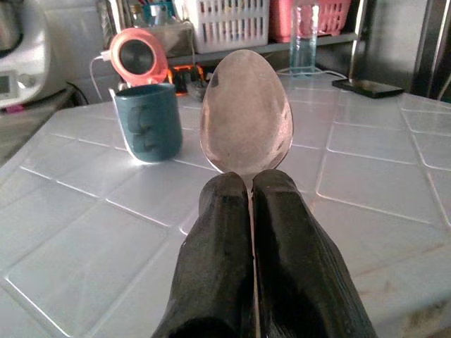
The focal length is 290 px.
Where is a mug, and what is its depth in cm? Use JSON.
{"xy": [146, 108], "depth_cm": 33.1}
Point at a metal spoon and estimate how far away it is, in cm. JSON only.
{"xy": [246, 123], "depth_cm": 12.7}
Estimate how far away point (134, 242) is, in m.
0.238
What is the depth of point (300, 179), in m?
0.306
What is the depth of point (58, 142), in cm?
50.2
